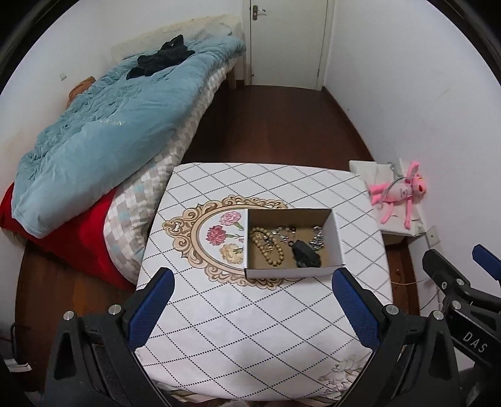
1. Moving the pink plush toy horizontally to reach the jewelry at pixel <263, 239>: right or left?
Left.
2. Horizontal position check: is the small cardboard box at pixel <303, 219> right or left of the pink plush toy in the image?
Left.
3. Seen from the wrist camera, is moving the white diamond-patterned cloth at pixel <225, 341> toward the pink plush toy a move to the right or to the left?
Right.
4. versus the white diamond-patterned cloth at pixel <225, 341>, is the pink plush toy farther or closer in camera depth?
Farther.
5. If the robot picked up the jewelry and carried it over to the white diamond-patterned cloth at pixel <225, 341>, would it move up or down in the image?
Down.
